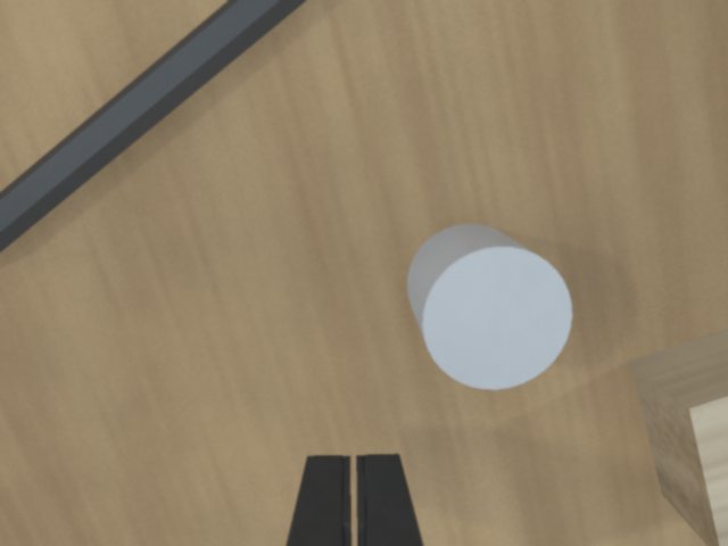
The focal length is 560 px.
side-to-side offset of the cap at pixel column 488, row 306 from fingertips
(Unit: cm) Leave out the unit. Positive means right.
=> +2.3
hmm, the pencil at pixel column 137, row 110... left of my hand or right?
=> left
How far is the pencil at pixel column 137, row 110 from where the picture was taken in cm? Leave out the unit.
=> 10.2
What left/right and up/down correction puts the spot at column 82, row 200 dead ahead of the jaws in cm? Leave out the unit. Positive means right and down.
=> [-5.4, -5.5]
The spot at column 16, row 464 sideways from the fingers: how far in cm? Leave out the unit. Use signs: + is right.
=> -7.6
Say how the jaws should travel, in their own frame, to arrive at the spot at column 367, row 93. (Unit: cm) Leave out the unit. Count right and down and forward as positive.
=> [+0.3, -7.5, +2.1]
Based on the wrist camera, what up or down move of the end effector aligns it with the pencil at pixel column 137, row 110 in cm? Leave out the unit. Positive means down.
=> -7.2
